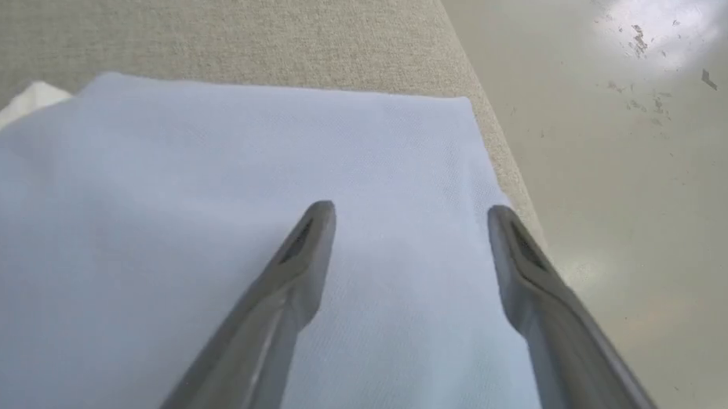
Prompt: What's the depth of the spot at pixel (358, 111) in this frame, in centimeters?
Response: 18.1

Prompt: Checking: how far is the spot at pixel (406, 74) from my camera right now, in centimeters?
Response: 21.3

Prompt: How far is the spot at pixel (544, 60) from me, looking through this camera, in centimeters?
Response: 75.5

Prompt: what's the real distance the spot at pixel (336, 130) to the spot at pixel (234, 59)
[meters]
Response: 0.060

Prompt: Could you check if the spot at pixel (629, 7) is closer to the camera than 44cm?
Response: No.

